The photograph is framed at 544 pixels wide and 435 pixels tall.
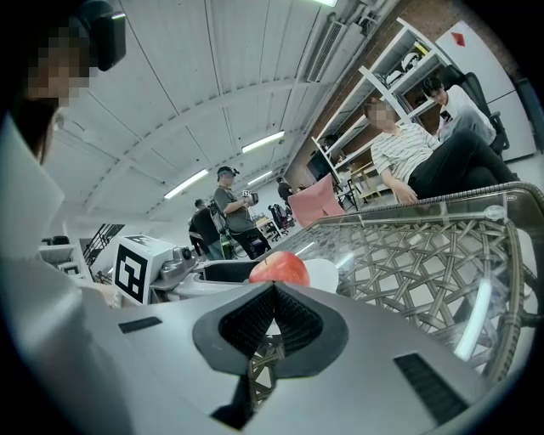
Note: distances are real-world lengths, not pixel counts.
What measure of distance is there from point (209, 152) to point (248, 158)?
144.3 centimetres

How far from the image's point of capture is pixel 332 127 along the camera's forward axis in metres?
2.546

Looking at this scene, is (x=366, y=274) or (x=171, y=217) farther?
(x=171, y=217)

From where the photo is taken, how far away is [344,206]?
2.965 meters

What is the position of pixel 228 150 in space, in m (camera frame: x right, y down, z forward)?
(-1.253, -1.828, 3.148)

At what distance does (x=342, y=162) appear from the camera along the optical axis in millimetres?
2614

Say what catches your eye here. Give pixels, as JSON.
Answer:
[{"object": "woven lattice tabletop", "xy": [408, 263]}]

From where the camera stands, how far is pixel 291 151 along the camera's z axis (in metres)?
5.081

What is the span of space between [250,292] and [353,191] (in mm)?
3251

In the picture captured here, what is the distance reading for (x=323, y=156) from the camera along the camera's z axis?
340.6cm

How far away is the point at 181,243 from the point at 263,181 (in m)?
4.048

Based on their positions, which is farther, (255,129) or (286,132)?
(286,132)

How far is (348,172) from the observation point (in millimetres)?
2586

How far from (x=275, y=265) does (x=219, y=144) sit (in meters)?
3.431

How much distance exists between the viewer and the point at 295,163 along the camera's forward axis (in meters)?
5.410

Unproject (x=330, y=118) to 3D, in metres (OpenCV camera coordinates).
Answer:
(1.513, -2.693, 2.797)

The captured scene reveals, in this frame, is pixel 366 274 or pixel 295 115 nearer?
pixel 366 274

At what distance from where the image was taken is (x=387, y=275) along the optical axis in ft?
0.402
